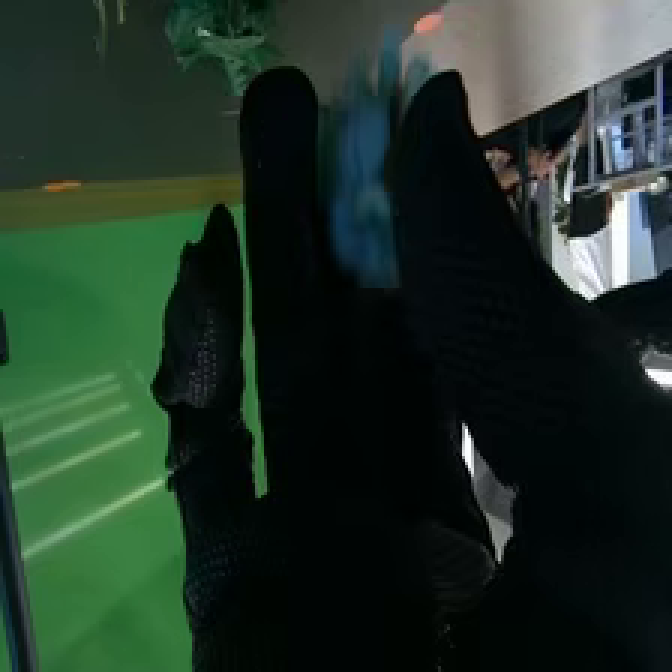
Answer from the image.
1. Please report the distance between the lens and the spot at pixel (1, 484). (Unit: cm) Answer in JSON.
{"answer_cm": 32.8}
